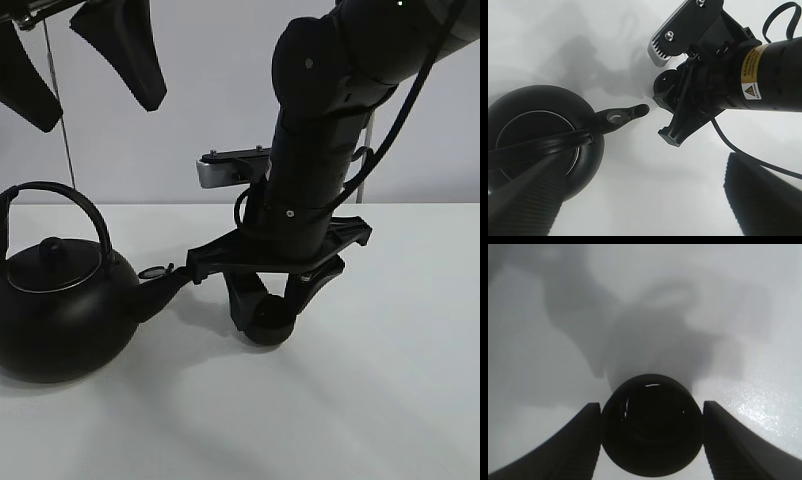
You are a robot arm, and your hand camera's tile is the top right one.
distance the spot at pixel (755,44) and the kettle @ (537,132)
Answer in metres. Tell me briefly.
Just about 0.198 m.

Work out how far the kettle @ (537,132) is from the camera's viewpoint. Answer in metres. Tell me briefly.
Maybe 0.272 m.

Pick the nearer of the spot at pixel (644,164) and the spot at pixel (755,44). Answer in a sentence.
It looks like the spot at pixel (755,44) is nearer.

